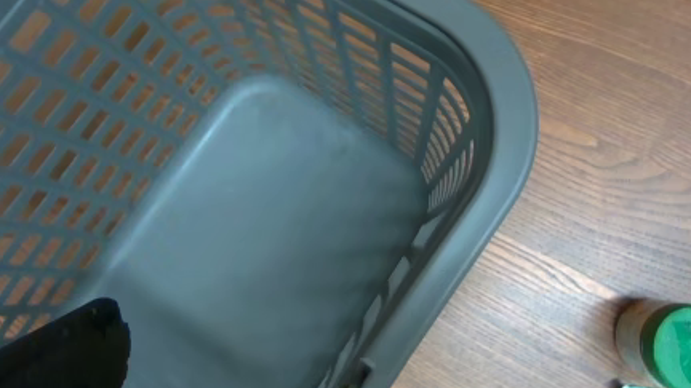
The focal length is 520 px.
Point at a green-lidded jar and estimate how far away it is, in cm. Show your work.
Position in the image: (659, 329)
Edges: (656, 385), (664, 302)
Apparent span = √((664 - 656)² + (385 - 302)²) = 83 px
True span ≈ 6.0 cm
Distance = focal length · true span / apparent span = 520 · 6.0 / 83 = 37.6 cm
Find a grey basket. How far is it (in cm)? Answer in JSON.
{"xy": [207, 115], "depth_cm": 50.3}
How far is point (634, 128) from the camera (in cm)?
49.7
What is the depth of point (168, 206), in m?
0.493
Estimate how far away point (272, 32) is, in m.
0.401
